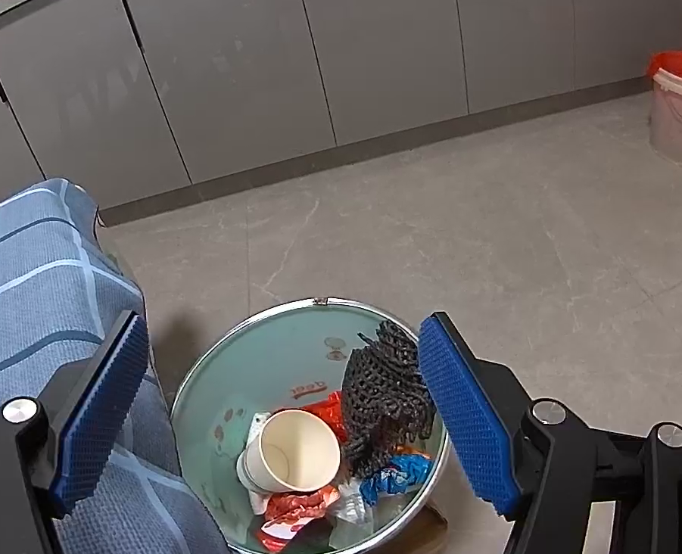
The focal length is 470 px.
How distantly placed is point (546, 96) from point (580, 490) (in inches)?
58.54

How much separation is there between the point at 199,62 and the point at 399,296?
74.0cm

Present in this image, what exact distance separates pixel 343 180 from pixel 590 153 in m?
0.727

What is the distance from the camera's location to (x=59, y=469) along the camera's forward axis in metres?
0.064

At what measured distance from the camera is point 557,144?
1.225m

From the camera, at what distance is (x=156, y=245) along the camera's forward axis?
1.219 m

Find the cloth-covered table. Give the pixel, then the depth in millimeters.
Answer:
(30, 294), 328 millimeters

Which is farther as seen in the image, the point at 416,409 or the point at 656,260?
the point at 656,260

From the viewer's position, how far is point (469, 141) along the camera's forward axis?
1318 millimetres

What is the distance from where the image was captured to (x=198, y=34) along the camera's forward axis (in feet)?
3.238

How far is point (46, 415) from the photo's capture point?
73mm

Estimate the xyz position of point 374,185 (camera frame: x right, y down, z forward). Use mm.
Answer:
(92, -245, 1244)

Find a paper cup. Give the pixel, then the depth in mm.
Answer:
(291, 453), 373 mm

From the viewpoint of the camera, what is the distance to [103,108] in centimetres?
105.6

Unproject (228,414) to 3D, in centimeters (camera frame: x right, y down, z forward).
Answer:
(-10.2, 13.2, 42.2)

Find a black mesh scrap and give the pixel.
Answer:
(390, 400)

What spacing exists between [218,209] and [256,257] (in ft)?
0.904

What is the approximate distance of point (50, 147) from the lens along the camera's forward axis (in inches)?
42.88

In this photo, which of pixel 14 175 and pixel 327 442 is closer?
pixel 327 442

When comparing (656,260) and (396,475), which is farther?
(656,260)

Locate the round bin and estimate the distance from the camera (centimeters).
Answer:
(204, 408), 38.9 centimeters
